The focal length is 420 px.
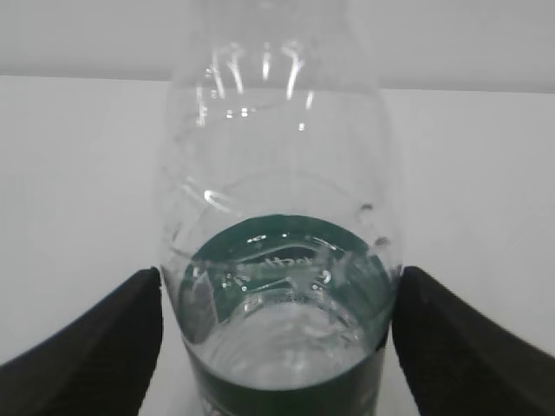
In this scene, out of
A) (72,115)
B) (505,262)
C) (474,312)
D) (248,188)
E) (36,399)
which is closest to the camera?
(36,399)

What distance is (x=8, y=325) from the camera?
208 mm

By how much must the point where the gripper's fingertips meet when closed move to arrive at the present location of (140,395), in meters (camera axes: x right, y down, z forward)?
(-0.032, 0.023, -0.018)

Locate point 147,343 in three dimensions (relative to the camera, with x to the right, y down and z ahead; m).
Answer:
(-0.033, 0.038, 0.106)

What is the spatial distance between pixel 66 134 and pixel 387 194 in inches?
10.38

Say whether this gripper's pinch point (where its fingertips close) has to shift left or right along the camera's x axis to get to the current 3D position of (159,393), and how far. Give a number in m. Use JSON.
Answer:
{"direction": "left", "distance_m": 0.049}

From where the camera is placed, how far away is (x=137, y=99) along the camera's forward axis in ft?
1.332

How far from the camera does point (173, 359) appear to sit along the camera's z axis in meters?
0.192

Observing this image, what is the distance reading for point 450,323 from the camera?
0.087 metres

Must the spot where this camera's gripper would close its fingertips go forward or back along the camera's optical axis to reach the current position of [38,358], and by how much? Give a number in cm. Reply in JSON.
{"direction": "back", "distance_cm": 4.6}

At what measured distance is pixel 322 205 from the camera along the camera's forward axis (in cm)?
27.7

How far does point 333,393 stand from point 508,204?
0.219 metres

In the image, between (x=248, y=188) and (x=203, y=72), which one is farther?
(x=203, y=72)

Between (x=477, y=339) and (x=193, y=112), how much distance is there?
1.109ft

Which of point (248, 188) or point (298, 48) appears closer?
point (248, 188)

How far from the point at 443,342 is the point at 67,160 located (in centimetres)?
30.9

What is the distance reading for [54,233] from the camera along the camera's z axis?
10.24 inches

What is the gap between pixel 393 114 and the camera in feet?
1.212

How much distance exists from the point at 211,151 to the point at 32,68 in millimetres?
272

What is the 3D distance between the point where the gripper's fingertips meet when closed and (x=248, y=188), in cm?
17.9

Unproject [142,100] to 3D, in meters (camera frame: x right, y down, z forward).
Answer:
(-0.129, -0.088, 0.404)

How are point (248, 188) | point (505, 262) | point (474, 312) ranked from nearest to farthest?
point (474, 312) → point (505, 262) → point (248, 188)

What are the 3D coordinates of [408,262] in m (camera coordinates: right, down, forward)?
(0.071, 0.038, 0.234)

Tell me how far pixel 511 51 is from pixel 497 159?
0.464 feet

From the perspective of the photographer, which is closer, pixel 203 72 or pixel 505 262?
pixel 505 262

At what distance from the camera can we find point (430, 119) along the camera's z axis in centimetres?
36.2

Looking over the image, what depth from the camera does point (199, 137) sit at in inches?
13.66
